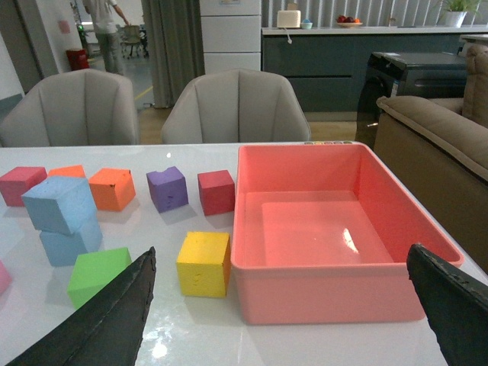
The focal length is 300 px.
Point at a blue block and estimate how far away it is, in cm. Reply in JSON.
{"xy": [59, 203], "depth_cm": 39.7}
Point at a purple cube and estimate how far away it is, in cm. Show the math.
Position in the image: (168, 191)
Edge pixels: (164, 172), (173, 208)
Apparent size = √((173 − 164)² + (208 − 172)²) = 37 px
Physical size ≈ 7.1 cm
Depth = focal length × physical size / apparent size = 300 × 7.1 / 37 = 57.6 cm
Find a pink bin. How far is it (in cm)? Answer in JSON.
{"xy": [328, 225], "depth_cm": 53.4}
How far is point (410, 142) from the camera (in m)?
1.371
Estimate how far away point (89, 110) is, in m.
1.064
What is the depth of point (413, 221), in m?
0.402
